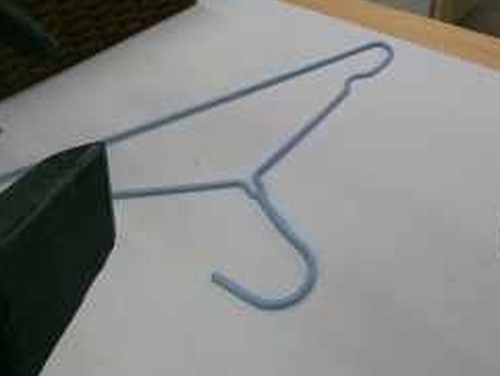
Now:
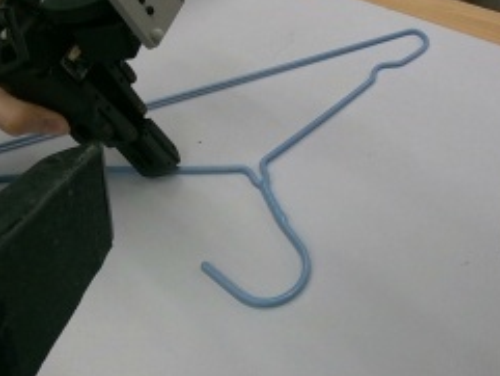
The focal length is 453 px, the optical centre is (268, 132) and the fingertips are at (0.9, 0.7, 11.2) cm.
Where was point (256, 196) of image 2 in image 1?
[254, 206]
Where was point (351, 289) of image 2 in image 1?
[354, 291]
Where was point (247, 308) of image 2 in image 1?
[257, 310]
